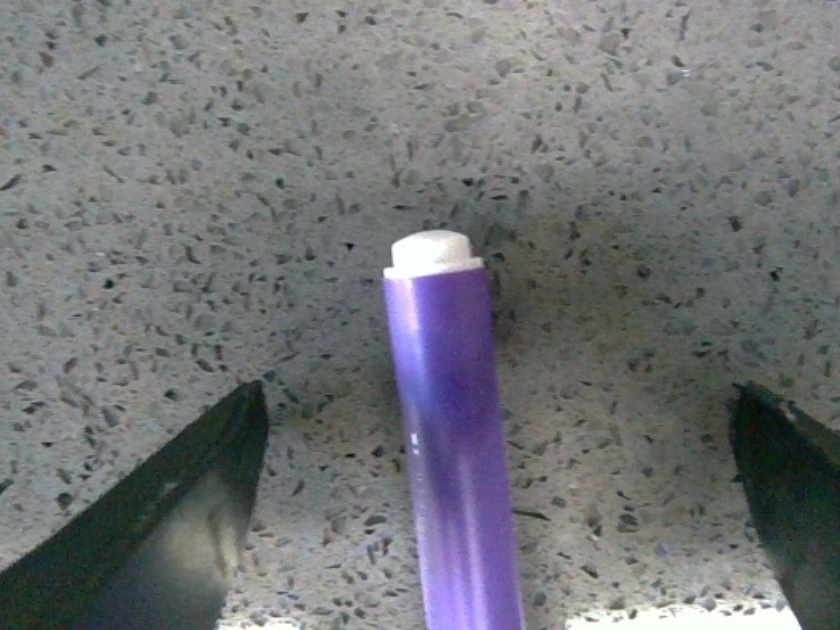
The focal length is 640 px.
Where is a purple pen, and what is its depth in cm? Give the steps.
Location: (438, 283)
Endpoints: (405, 447), (504, 436)
Apparent size = sqrt((504 - 405)^2 + (447 - 436)^2) = 100 px
Real size: about 1.5 cm
Depth = focal length * real size / apparent size = 640 * 1.5 / 100 = 9.6 cm
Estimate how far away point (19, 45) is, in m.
0.103
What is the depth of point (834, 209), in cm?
10.1
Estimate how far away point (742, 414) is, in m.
0.104
